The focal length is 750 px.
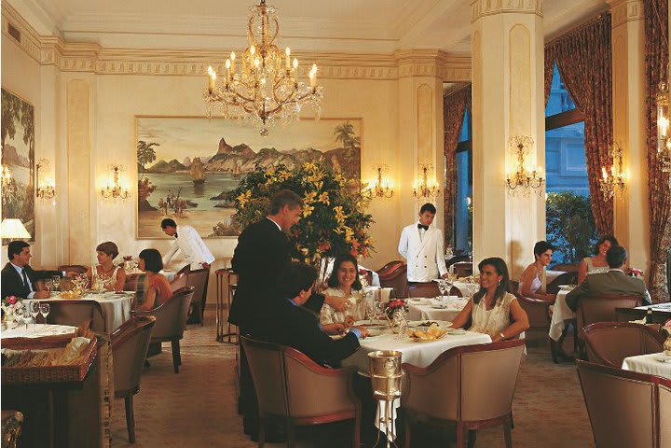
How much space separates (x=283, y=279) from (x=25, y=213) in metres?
8.01

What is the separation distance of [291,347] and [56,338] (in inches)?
61.1

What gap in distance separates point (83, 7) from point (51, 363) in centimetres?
1047

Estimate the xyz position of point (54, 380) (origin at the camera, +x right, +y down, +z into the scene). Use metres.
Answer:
(-1.37, 0.76, 3.66)

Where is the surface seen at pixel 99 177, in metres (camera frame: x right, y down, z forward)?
(-4.26, -0.83, 13.59)

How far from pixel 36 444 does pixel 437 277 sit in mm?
7931

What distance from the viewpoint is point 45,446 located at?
4.34m

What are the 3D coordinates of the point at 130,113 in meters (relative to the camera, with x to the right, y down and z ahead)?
(-3.73, -2.02, 13.73)

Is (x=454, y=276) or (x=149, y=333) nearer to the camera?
(x=149, y=333)

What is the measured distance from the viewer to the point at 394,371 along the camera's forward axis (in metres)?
3.75

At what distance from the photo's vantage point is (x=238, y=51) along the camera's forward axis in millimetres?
13969

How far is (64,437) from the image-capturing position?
4355 millimetres

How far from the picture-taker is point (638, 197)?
1061 centimetres

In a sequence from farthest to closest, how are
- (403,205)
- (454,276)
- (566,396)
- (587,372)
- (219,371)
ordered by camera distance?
(403,205), (454,276), (219,371), (566,396), (587,372)

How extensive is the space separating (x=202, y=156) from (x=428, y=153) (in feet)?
13.8

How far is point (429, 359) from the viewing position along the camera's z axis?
5.23 metres

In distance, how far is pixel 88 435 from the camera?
14.3ft

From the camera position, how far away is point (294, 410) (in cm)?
479

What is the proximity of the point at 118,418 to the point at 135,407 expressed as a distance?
17.4 inches

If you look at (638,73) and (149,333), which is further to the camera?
(638,73)

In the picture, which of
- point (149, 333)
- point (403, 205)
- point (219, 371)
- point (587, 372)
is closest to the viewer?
point (587, 372)

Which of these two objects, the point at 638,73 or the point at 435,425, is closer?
the point at 435,425

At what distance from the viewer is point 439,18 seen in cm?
1206
